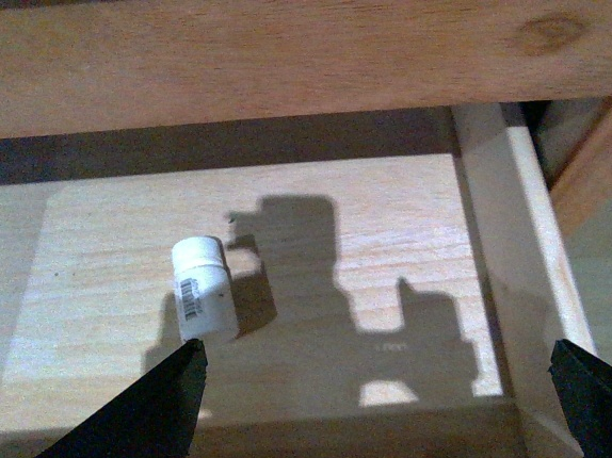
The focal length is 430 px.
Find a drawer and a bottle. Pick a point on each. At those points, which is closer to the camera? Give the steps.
Drawer: pixel (406, 295), depth ≈ 24.9 cm
Bottle: pixel (205, 304), depth ≈ 22.0 cm
Comparison: 22.0 < 24.9
Answer: bottle
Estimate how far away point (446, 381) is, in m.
0.23
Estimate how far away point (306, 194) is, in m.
0.28
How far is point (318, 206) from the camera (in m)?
0.27
